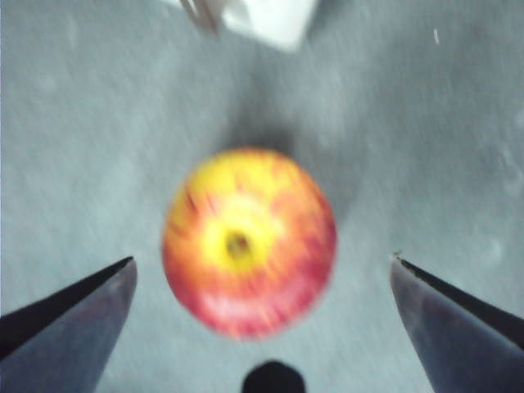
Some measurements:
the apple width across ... 2.7in
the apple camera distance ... 5.4in
